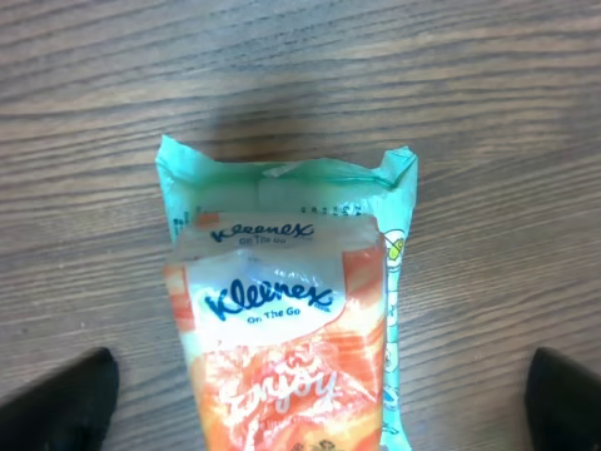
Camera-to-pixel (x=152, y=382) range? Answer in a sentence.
It's roughly 259 millimeters from the lens.

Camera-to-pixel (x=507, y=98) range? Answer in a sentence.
It's roughly 219 millimeters from the lens.

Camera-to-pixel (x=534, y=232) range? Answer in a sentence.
It's roughly 246 millimeters from the lens.

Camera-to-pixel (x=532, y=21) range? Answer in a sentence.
It's roughly 207 millimeters from the lens.

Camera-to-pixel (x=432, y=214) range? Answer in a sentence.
It's roughly 238 millimeters from the lens.

